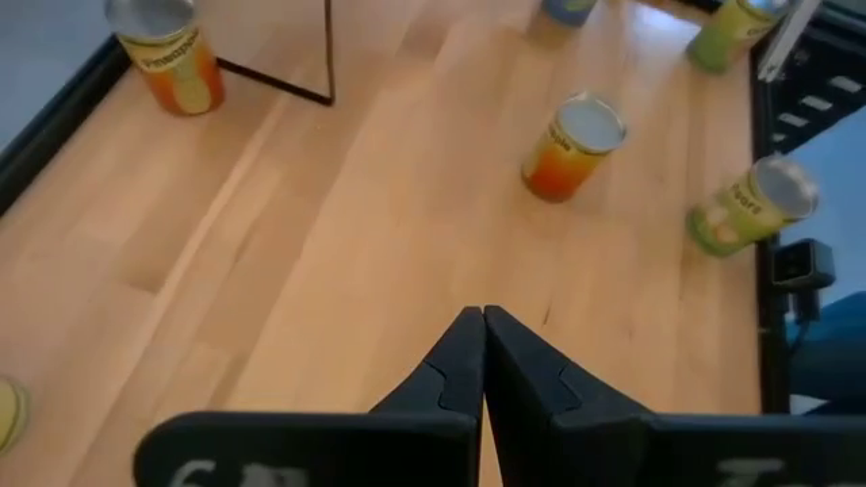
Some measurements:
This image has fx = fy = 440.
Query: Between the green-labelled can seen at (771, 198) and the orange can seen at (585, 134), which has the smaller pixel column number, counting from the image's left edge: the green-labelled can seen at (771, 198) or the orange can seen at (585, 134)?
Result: The orange can
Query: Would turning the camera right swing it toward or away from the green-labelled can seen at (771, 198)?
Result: Toward
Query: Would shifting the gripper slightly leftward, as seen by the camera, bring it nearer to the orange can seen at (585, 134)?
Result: No
